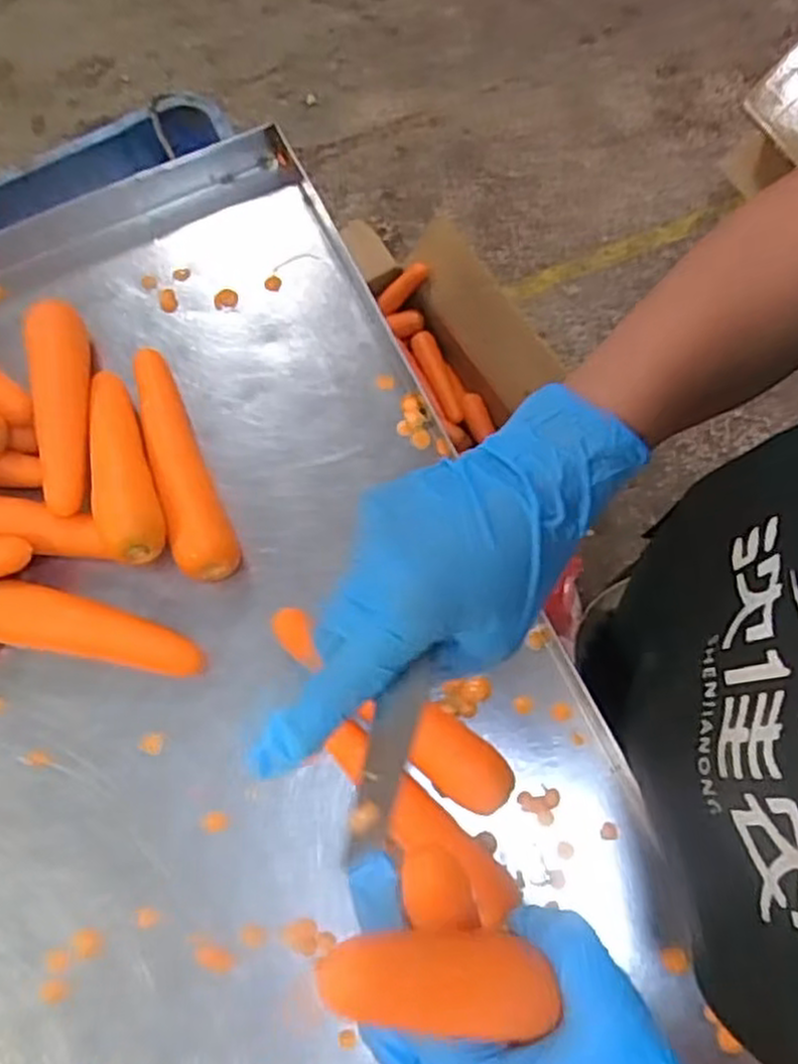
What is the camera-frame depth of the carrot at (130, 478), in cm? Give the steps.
Edges: (94, 374), (146, 564)
Real span across the view ≈ 14.1 cm
Span in the image = √((146 - 94)² + (564 - 374)²) = 197 px
Focal length ≈ 770 px
Depth = focal length · real span / span in the image = 770 · 14.1 / 197 = 55.1 cm
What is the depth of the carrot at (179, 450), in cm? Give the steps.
Edges: (138, 351), (216, 582)
Real span across the view ≈ 17.7 cm
Span in the image = √((216 - 138)² + (582 - 351)²) = 244 px
Depth = focal length · real span / span in the image = 770 · 17.7 / 244 = 55.9 cm
